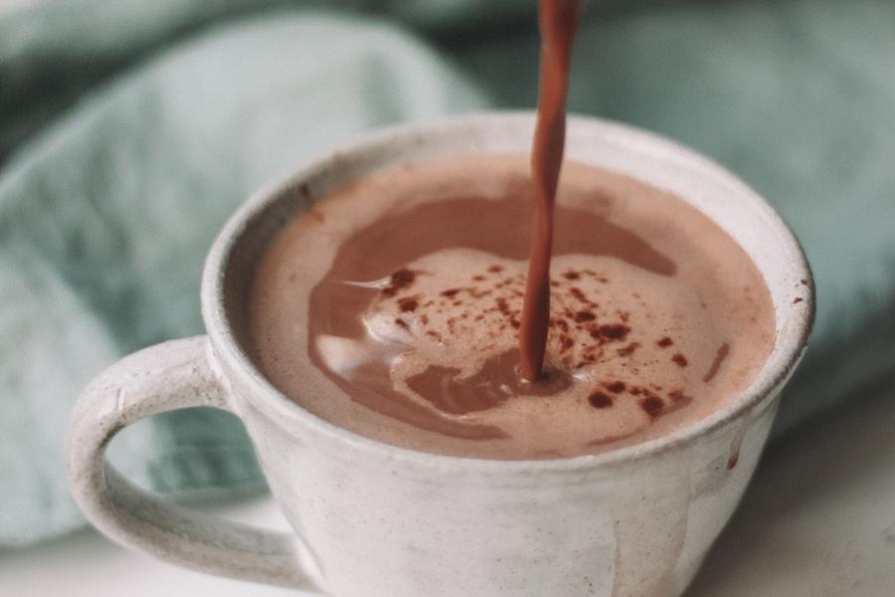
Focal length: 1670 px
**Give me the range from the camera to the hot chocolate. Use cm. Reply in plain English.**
About 28.2 cm from the camera.

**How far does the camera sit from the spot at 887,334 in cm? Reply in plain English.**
The camera is 32.9 cm from the spot at 887,334.

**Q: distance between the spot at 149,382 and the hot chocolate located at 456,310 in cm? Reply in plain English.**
Best guess: 5.3 cm.

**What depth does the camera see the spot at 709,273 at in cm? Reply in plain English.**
Roughly 29.3 cm from the viewpoint.

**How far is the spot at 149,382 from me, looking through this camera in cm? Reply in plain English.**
The depth is 26.4 cm.

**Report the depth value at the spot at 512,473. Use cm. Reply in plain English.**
I'd say 23.7 cm.

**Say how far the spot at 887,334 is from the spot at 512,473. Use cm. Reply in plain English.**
About 12.2 cm, straight-line.

